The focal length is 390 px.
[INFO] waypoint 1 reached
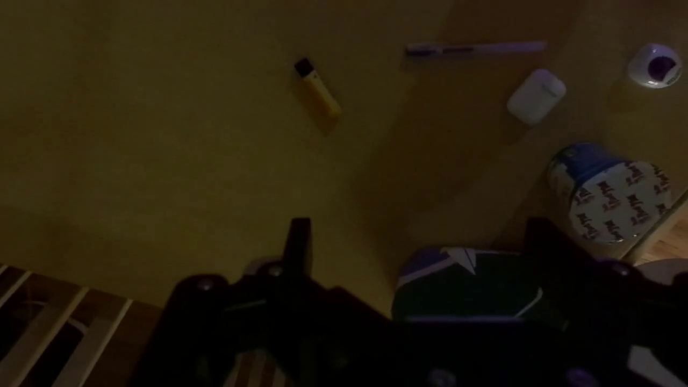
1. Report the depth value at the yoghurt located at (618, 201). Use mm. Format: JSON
{"result_mm": 401}
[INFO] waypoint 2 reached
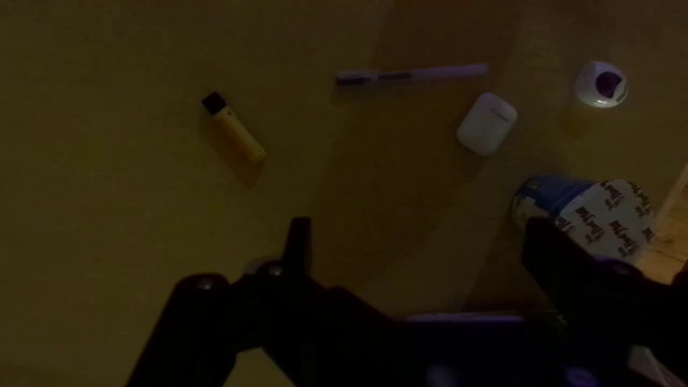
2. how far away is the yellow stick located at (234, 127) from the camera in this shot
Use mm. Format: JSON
{"result_mm": 331}
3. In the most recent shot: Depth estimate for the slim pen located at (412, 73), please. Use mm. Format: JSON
{"result_mm": 354}
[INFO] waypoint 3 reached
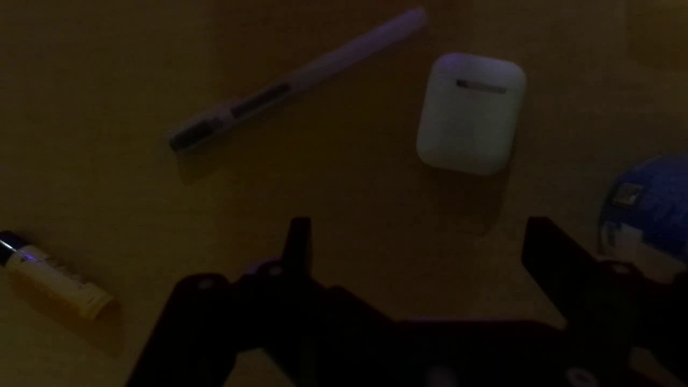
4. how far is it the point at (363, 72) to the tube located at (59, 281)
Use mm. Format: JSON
{"result_mm": 188}
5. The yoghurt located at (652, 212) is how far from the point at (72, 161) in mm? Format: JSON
{"result_mm": 275}
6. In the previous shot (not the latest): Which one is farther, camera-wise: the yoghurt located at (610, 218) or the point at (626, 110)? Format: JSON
{"result": "point at (626, 110)"}
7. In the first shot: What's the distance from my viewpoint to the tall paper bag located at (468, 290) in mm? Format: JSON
{"result_mm": 487}
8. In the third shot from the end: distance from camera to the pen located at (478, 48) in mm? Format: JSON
{"result_mm": 399}
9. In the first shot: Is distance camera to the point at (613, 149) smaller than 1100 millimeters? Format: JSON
{"result": true}
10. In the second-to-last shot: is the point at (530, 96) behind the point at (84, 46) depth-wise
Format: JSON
{"result": true}
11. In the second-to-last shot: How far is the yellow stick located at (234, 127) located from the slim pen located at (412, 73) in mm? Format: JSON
{"result_mm": 163}
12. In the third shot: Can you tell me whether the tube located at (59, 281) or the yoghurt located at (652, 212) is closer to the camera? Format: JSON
{"result": "yoghurt"}
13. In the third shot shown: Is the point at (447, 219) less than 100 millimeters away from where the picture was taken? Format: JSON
{"result": false}
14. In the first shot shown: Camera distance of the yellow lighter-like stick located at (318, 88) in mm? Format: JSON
{"result_mm": 406}
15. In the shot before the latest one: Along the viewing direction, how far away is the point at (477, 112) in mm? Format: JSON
{"result_mm": 361}
